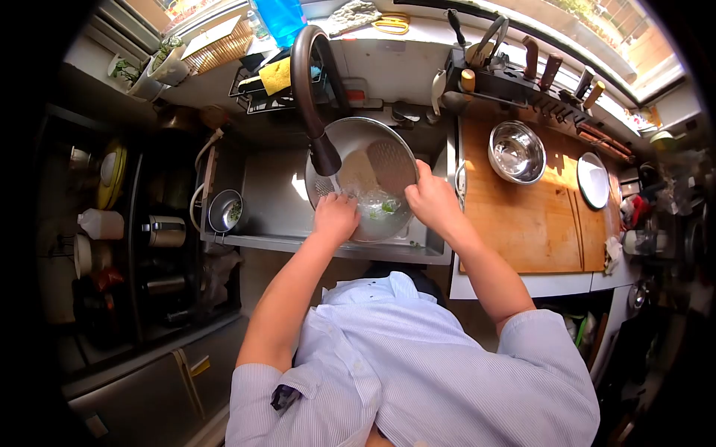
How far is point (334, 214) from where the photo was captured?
1.475 feet

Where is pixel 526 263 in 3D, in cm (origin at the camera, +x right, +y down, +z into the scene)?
(44.3, 10.2, 54.4)

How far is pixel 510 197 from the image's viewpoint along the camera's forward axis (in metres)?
0.536

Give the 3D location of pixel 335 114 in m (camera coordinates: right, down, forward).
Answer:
(-0.098, -0.309, 0.565)

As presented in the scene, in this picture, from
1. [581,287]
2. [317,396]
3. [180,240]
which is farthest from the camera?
[180,240]

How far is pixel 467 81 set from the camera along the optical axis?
0.352 metres

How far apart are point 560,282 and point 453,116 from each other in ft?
2.055

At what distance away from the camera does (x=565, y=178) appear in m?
0.530

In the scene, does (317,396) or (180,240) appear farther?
(180,240)

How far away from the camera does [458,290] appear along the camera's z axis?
55.9 cm

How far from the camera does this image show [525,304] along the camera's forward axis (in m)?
0.299

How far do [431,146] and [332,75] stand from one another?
0.387m

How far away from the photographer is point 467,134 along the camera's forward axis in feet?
1.798

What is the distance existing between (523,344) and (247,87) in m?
0.665

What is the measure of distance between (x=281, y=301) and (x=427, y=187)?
0.278 meters

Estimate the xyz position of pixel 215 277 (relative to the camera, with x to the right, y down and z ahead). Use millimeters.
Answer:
(-956, 301, 1142)

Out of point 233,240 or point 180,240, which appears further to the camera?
point 180,240

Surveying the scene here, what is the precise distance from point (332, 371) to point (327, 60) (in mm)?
526

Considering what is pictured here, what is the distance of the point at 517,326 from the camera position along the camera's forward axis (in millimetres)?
264

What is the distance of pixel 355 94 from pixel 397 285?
490mm

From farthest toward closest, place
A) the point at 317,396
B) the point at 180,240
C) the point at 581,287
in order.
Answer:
the point at 180,240
the point at 581,287
the point at 317,396

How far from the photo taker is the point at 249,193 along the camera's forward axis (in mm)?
826
